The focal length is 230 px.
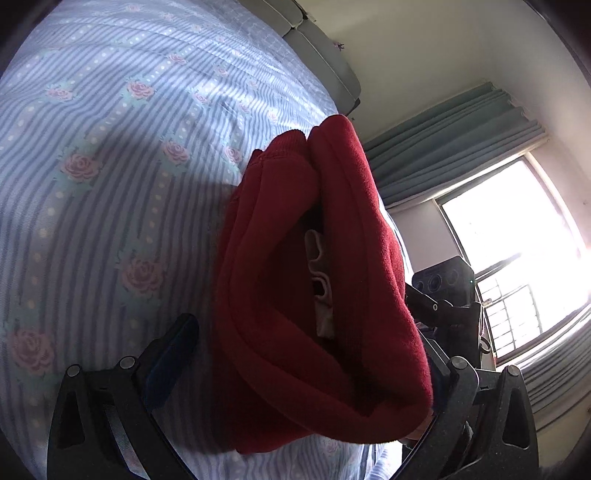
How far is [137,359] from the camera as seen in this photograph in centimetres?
6.0

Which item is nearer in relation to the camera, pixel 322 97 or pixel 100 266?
pixel 100 266

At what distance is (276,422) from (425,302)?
0.142 m

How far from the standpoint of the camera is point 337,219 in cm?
8.7

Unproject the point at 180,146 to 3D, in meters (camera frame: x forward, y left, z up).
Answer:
(0.129, 0.076, 0.071)

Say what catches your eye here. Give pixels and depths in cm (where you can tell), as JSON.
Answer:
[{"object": "grey headboard", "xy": [321, 47]}, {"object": "pale label", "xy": [320, 280], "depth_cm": 9.1}, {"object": "folded red garment", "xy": [281, 295]}, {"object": "bright window", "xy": [516, 240]}]

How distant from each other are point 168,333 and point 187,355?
0.015 metres

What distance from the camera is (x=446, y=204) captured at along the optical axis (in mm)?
1878

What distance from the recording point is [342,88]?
1538 millimetres

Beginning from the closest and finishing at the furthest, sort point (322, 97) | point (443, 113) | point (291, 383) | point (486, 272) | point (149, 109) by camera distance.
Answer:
point (291, 383), point (149, 109), point (322, 97), point (486, 272), point (443, 113)

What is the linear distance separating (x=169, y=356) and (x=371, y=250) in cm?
8.5

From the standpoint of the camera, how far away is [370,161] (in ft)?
7.138

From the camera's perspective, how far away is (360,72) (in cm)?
162.2

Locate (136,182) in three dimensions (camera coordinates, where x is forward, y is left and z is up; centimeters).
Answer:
(9.5, 8.2, 3.6)

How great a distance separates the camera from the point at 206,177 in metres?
0.141

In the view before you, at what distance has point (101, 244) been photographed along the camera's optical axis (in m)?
0.072

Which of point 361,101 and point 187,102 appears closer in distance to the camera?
point 187,102

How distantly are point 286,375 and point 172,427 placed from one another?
6.1 cm
